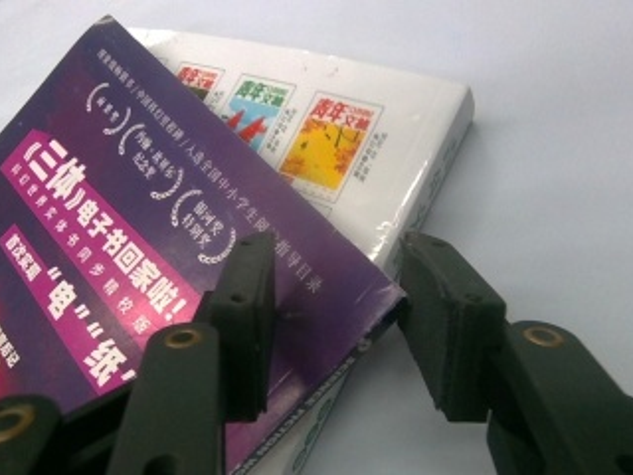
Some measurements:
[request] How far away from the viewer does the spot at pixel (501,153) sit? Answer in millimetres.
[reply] 134
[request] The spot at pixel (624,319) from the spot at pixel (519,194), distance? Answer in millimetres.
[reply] 42
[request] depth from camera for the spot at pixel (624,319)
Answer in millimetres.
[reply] 107
